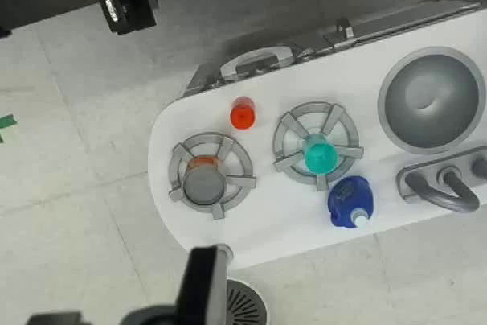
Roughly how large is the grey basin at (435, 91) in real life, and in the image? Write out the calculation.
True span ~ 15.9 cm
Edges: (431, 47), (431, 153)
Span in the image = 153 - 47 = 106 px
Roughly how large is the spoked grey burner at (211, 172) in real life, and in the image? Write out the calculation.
True span ~ 13.1 cm
Edges: (172, 155), (249, 190)
Span in the image = sqrt((249 - 172)**2 + (190 - 155)**2) = 85 px
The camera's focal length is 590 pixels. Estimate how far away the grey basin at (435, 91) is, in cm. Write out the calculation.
Distance = focal length * true span / span in the image = 590 * 15.9 / 106 = 88.5 cm
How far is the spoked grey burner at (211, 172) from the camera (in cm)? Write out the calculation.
Distance = focal length * true span / span in the image = 590 * 13.1 / 85 = 90.9 cm
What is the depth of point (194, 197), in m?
0.86
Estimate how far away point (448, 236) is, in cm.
148.8
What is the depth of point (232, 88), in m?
0.88
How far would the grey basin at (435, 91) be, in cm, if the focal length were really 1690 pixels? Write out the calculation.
Distance = focal length * true span / span in the image = 1690 * 15.9 / 106 = 253.5 cm
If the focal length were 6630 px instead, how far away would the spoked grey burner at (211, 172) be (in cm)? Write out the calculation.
Distance = focal length * true span / span in the image = 6630 * 13.1 / 85 = 1021.8 cm
